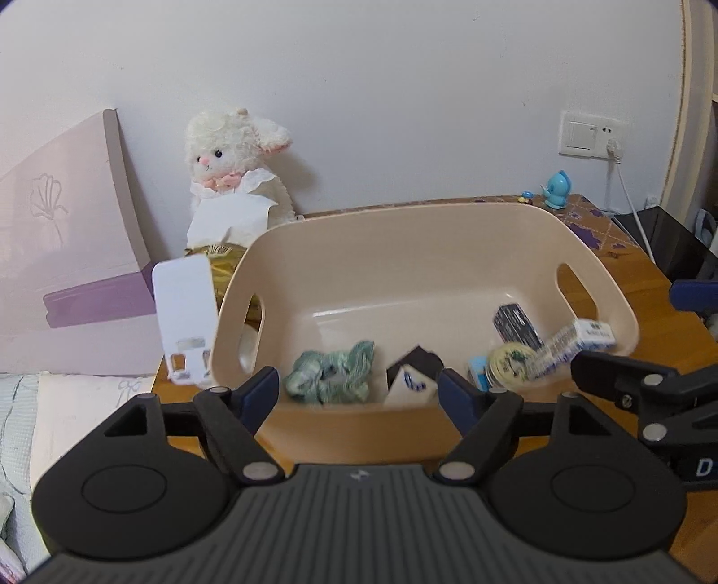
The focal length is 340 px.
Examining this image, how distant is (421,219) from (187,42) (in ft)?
1.50

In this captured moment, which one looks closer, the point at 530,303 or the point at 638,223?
the point at 530,303

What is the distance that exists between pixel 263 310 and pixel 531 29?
59.0 cm

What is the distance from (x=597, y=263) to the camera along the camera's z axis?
22.7cm

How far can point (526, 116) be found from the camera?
1.564 feet

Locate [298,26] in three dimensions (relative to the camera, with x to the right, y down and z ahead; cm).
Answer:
(-9.1, -39.2, 37.0)

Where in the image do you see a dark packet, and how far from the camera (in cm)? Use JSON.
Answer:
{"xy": [515, 321], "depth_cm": 31.3}

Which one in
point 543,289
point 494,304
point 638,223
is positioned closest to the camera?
point 543,289

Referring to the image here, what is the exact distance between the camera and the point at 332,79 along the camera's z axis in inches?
17.06

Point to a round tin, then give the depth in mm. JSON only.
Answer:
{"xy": [512, 361], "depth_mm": 258}

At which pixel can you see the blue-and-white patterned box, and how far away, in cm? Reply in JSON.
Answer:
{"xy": [576, 341], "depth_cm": 19.4}

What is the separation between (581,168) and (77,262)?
3.363 ft

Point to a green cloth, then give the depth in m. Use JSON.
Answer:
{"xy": [334, 370], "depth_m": 0.296}

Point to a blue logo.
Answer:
(411, 387)

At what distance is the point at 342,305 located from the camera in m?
0.38

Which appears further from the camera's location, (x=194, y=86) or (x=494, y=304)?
(x=194, y=86)

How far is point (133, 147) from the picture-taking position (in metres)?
0.45

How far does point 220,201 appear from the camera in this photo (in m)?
0.39

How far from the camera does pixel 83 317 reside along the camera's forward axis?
21.33 inches

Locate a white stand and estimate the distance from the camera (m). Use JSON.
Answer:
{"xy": [184, 314], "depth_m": 0.283}

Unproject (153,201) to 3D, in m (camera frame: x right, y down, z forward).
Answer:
(-0.390, -0.172, 0.527)

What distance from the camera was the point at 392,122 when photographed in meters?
0.49

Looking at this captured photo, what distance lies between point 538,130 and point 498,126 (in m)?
0.08
